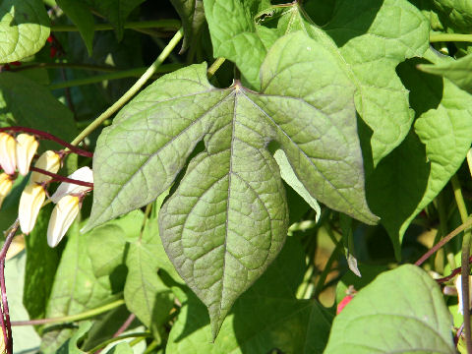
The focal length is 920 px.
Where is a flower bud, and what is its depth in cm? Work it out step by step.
Position in the image: (62, 218)
Edge pixels: (49, 245), (74, 196)
Size in the image = √((74 - 49)² + (245 - 196)²) = 55 px
Real size ≈ 2.1 cm
Distance = focal length · real size / size in the image = 920 · 2.1 / 55 = 35.1 cm
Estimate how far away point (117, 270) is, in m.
0.450
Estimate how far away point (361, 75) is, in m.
0.337
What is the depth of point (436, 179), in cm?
36.4
